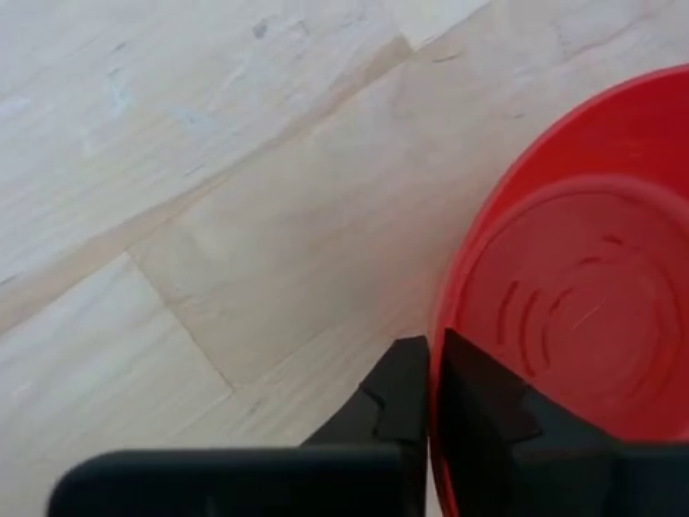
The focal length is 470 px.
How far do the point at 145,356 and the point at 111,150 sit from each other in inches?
2.17

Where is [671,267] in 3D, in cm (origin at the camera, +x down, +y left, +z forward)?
(0.3, -9.1, 12.2)

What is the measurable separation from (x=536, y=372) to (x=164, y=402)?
4.00 inches

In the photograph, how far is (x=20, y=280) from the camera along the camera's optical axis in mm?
127

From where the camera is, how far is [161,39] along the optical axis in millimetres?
124

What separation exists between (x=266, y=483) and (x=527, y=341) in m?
0.102

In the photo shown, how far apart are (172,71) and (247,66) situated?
0.063ft

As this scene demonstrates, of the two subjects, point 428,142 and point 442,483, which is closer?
point 442,483

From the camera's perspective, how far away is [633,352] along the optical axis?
124mm

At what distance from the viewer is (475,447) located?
0.070 meters

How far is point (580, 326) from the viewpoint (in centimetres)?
12.3

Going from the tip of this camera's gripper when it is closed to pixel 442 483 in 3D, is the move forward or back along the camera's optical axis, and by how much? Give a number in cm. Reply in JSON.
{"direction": "back", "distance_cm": 2.1}

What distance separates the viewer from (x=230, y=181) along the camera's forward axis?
0.126m

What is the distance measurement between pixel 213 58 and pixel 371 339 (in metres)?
0.086

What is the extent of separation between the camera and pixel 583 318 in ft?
0.402

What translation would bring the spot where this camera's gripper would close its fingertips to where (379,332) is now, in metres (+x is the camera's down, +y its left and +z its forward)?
(0.000, 0.009, 0.021)

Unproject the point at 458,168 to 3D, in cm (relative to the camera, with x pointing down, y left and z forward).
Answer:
(-2.5, -3.2, 12.7)

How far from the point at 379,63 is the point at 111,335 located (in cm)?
10.2

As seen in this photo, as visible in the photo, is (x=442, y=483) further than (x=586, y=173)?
No

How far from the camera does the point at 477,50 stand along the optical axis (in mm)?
126

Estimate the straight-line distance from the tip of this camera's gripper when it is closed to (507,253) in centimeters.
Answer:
3.4

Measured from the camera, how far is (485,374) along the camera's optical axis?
0.077 metres

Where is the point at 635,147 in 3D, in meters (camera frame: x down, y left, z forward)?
(-0.027, -0.071, 0.109)

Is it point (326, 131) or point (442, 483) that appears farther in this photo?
point (326, 131)

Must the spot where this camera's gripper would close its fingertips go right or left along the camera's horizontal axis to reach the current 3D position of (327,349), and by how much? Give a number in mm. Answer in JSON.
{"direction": "left", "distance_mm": 23}
